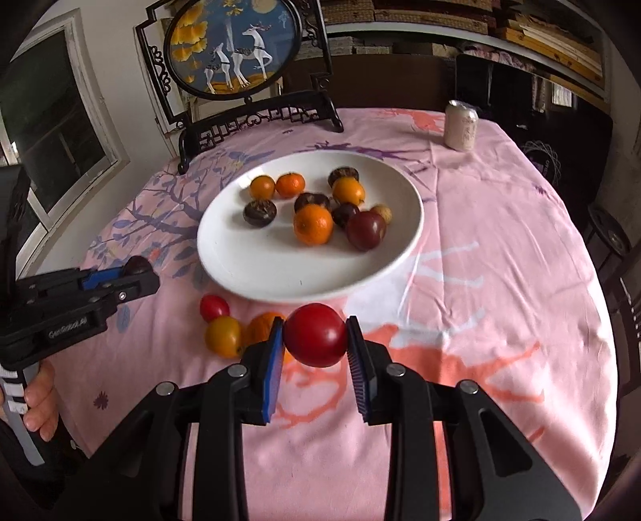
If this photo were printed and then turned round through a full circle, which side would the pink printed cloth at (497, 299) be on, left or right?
right
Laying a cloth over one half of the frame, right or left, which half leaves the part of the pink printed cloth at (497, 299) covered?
right
